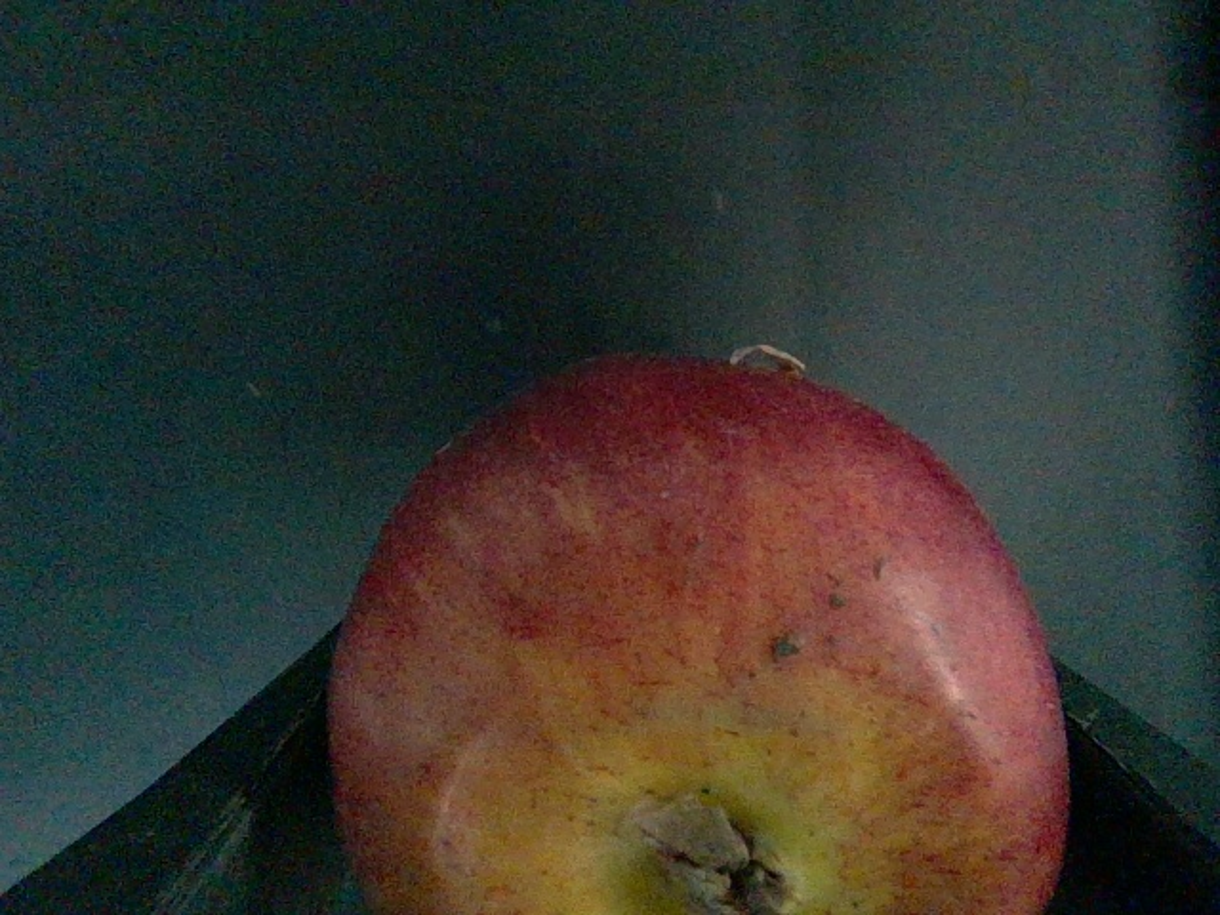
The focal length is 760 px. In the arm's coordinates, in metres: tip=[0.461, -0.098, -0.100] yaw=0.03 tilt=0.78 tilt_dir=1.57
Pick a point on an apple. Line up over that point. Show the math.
Apple: at (696, 649)
Where the gripper would land: (670, 636)
Error right in the picture ~ -0.002 m
Error up in the picture ~ -0.002 m
Picture right, in the arm's axes = (cos(yaw), sin(yaw)) = (cos(0.03), sin(0.03)) = (1.000, 0.030)
Picture up, in the arm's axes = (-sin(yaw), cos(yaw)) = (-0.030, 1.000)
Move = error right * picture right + error up * picture up = -0.002 * (1.000, 0.030) + (-0.002) * (-0.030, 1.000) = (-0.002, -0.002) m
New position = tip + move = (0.461, -0.098) + (-0.002, -0.002) = (0.459, -0.100) m
Length of the move = sqrt((-0.002)**2 + (-0.002)**2) = 0.003 m
Lined up already (within 0.02 m)? 0.003 < 0.02, so yes
